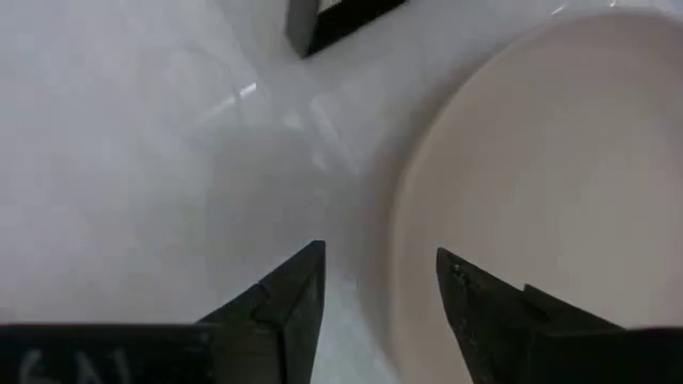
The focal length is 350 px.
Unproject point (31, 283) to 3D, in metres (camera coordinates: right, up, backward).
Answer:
(-0.096, -0.027, -0.105)

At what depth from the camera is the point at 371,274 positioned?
0.131m

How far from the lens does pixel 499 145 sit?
13.7 cm

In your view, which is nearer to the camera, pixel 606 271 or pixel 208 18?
pixel 208 18

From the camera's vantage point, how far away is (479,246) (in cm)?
14.1

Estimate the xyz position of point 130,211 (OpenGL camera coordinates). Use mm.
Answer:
(-67, -5, -109)

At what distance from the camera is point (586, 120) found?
14.5cm

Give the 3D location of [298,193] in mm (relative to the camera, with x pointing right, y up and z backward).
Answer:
(-16, 0, -121)

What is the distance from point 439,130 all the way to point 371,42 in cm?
4.0

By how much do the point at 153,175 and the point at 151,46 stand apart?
40 millimetres

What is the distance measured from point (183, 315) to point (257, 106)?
7.5 centimetres

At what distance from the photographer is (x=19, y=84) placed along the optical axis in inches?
3.88

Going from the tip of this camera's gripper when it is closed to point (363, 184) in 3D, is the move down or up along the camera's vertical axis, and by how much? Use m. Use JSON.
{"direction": "up", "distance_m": 0.022}

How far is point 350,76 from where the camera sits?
0.120 meters

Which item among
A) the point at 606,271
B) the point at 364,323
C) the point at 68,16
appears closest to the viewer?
the point at 68,16

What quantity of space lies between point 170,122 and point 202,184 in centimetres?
2.2

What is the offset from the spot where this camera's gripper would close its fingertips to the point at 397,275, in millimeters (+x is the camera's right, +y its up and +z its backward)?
(10, -13, -25)

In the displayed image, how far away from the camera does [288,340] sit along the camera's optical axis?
6.5cm

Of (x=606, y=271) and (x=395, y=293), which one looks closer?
(x=395, y=293)

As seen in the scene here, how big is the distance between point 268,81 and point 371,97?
3.6 centimetres

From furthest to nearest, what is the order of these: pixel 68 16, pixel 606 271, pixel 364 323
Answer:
pixel 606 271, pixel 364 323, pixel 68 16

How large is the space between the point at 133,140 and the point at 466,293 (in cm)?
10.6

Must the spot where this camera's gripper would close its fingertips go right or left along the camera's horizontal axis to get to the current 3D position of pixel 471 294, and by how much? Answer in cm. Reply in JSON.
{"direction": "right", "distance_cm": 1.9}

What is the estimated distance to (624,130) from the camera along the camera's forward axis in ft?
0.493

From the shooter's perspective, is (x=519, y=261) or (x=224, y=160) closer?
(x=224, y=160)

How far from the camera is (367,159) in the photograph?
125 millimetres

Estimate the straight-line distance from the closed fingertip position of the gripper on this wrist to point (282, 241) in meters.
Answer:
0.034
